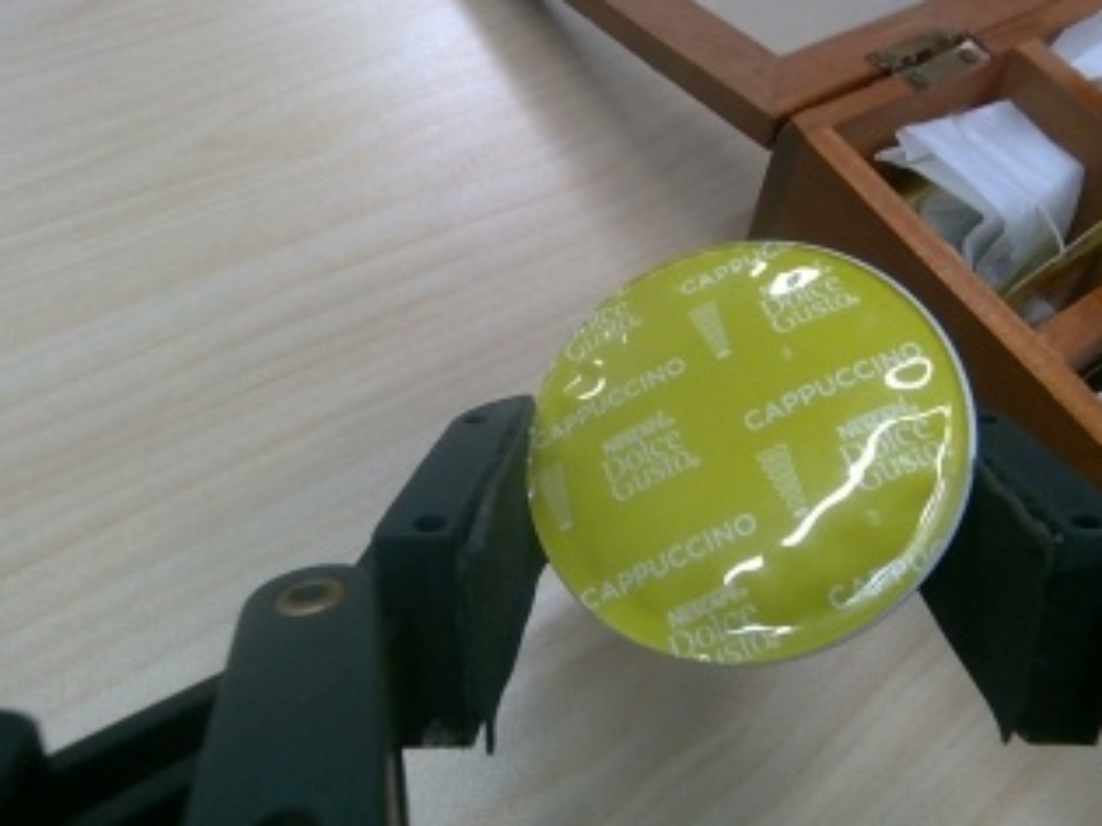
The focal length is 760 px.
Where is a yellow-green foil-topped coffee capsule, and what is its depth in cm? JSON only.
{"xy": [750, 460], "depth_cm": 8.2}
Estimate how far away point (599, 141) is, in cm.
21.3
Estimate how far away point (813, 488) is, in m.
0.080
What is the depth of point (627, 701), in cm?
14.4
